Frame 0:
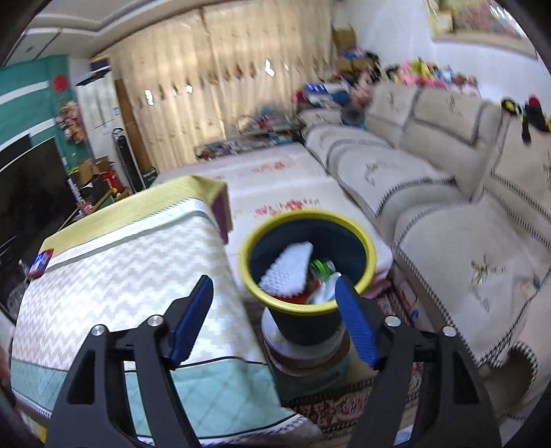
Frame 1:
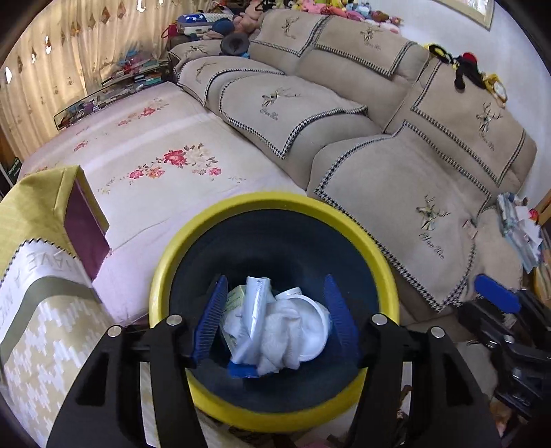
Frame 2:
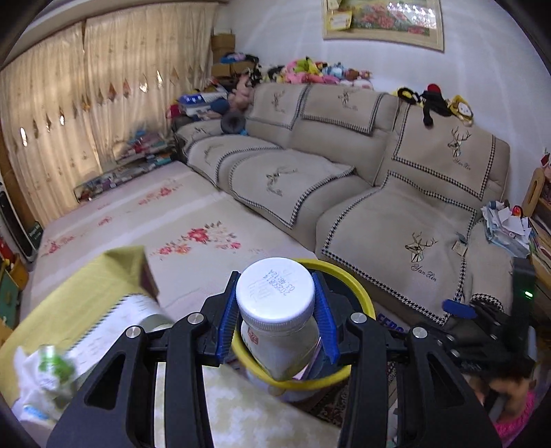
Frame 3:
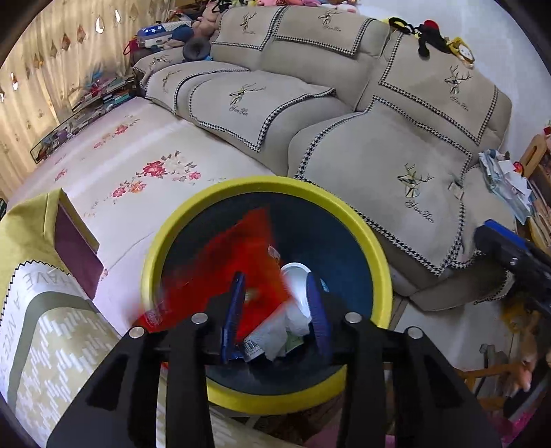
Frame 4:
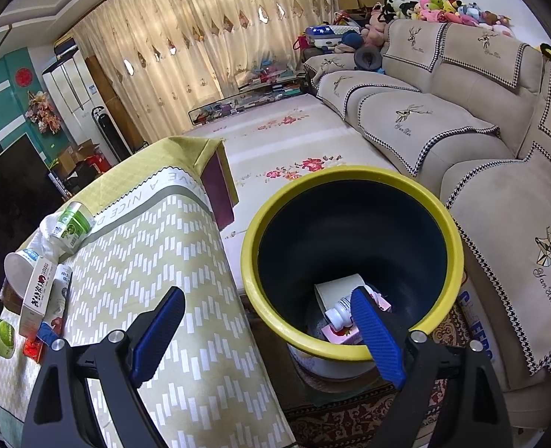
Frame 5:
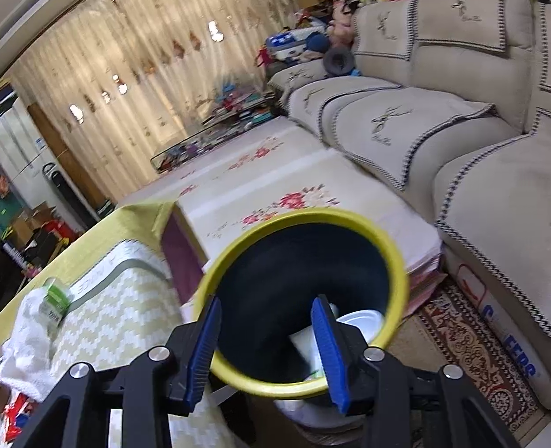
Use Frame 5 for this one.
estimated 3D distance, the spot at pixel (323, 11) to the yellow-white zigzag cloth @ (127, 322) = 252.2 centimetres.
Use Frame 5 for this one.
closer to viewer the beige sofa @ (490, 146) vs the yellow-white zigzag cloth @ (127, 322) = The yellow-white zigzag cloth.
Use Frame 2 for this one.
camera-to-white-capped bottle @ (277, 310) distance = 9.1 centimetres.
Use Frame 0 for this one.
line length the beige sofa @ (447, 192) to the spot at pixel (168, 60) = 314.1 centimetres.
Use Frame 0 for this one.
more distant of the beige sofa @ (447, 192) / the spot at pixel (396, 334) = The beige sofa @ (447, 192).
